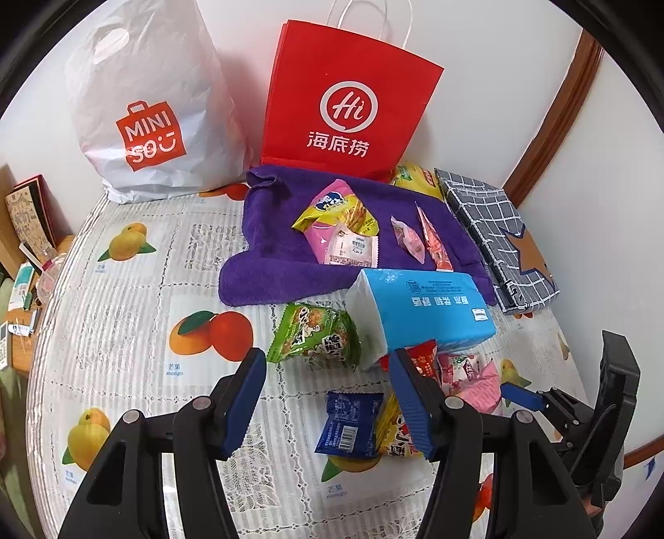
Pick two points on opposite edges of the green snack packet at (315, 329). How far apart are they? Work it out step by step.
Actual span ≈ 4.4 cm
Edges: (313, 356), (317, 306)
Span in pixels = sqrt((317 - 313)^2 + (356 - 306)^2) = 50 px
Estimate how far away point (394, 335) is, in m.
0.203
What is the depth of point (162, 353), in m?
0.193
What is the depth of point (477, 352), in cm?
28.7
